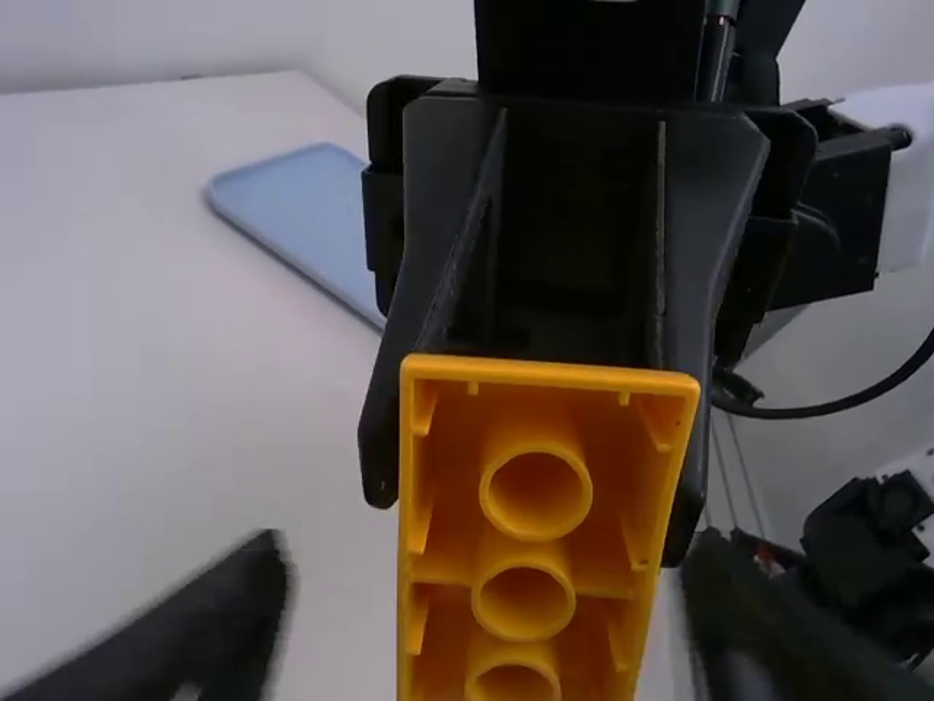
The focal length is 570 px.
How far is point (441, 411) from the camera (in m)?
0.069
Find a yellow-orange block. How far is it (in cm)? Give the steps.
Position in the image: (540, 468)
Opposite edges: (400, 527), (666, 530)
Size in the image = √((666 - 400)² + (530 - 527)²) = 266 px
Actual size ≈ 3.2 cm
Depth = focal length × actual size / size in the image = 570 × 3.2 / 266 = 6.9 cm
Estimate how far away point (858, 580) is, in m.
0.347
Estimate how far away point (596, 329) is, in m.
0.137
